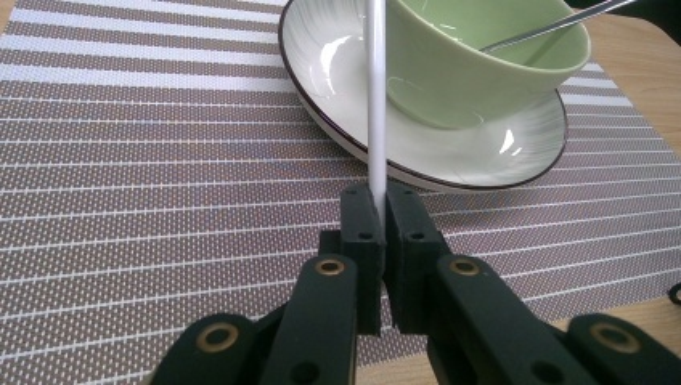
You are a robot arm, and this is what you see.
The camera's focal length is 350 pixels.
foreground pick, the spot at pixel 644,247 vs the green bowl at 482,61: the green bowl at 482,61
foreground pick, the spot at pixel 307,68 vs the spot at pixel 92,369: the spot at pixel 92,369
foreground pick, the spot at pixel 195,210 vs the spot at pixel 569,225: the spot at pixel 195,210
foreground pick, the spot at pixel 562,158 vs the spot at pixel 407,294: the spot at pixel 407,294
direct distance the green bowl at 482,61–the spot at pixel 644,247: 7 inches
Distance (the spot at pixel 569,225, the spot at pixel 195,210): 8 inches
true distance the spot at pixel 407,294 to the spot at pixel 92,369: 4 inches
